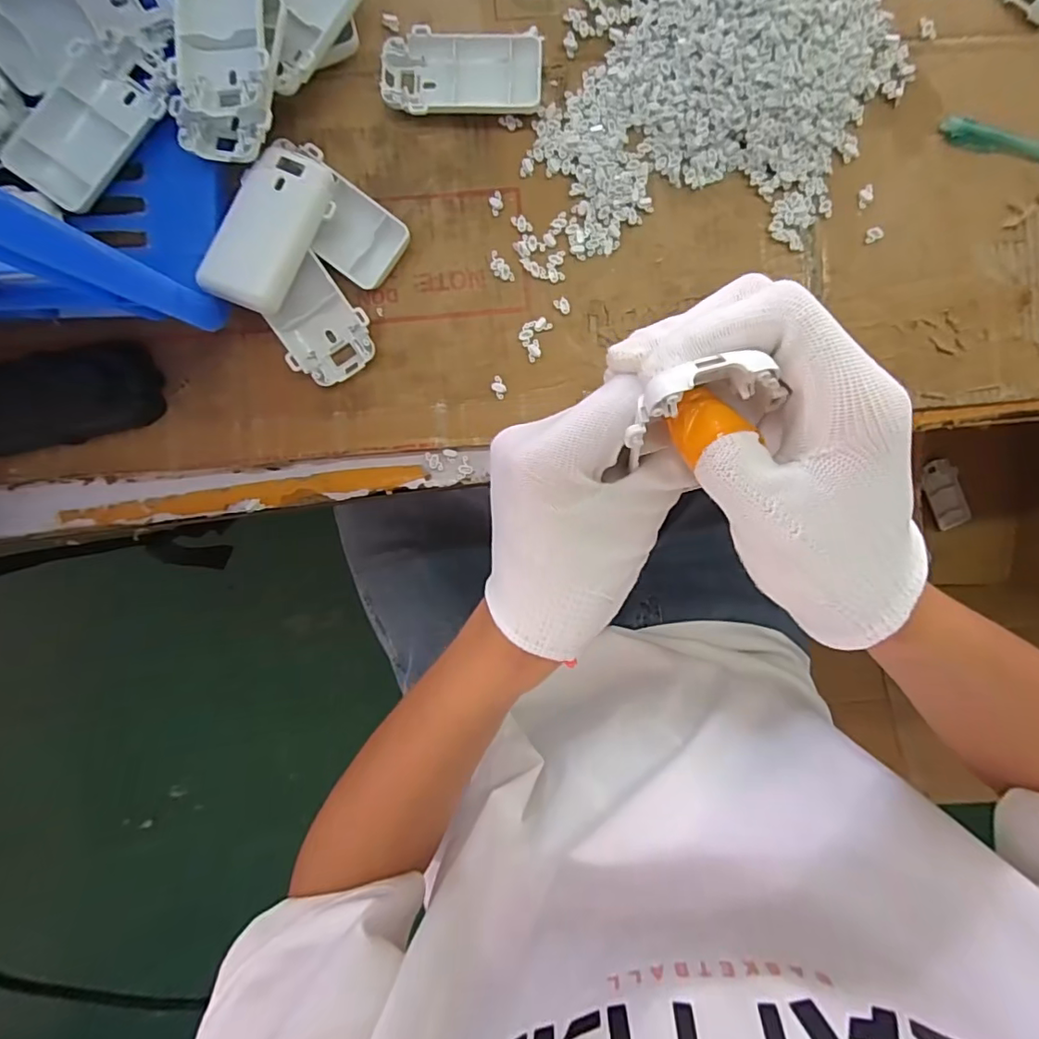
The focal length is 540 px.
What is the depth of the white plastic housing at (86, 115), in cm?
29.7
